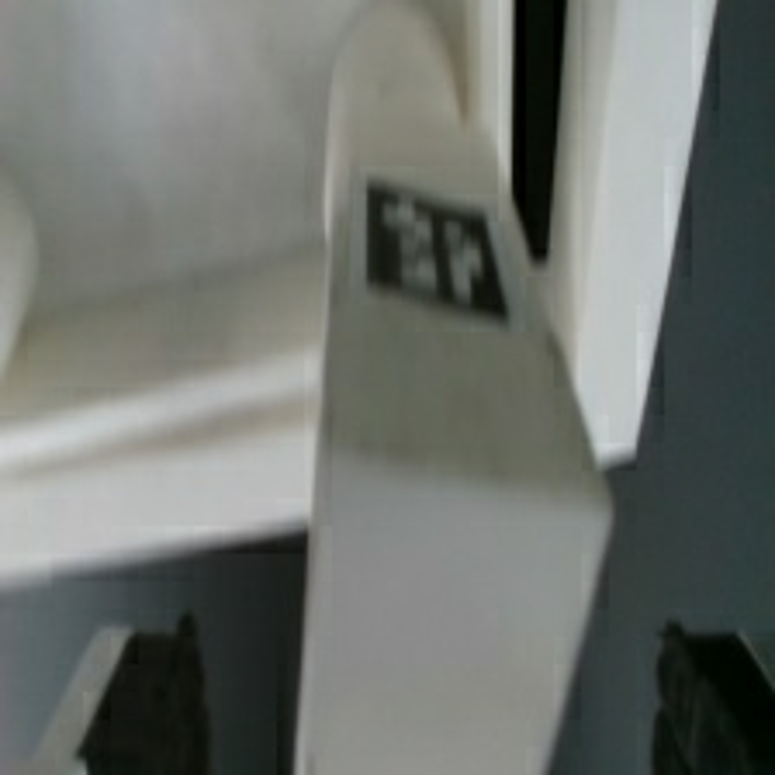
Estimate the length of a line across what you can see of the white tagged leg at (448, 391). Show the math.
True size ≈ 3.0 cm
Endpoints: (326, 386), (572, 398)
Size in the image = √((572 − 326)² + (398 − 386)²) = 246 px
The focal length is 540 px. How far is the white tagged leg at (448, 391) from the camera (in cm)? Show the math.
Distance from the camera = focal length × true size ÷ size in the image = 540 × 3.0 ÷ 246 = 6.6 cm
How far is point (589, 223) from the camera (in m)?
0.131
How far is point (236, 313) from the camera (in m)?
0.160
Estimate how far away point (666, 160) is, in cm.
12.5
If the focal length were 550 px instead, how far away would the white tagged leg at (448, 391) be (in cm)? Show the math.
Distance from the camera = focal length × true size ÷ size in the image = 550 × 3.0 ÷ 246 = 6.7 cm
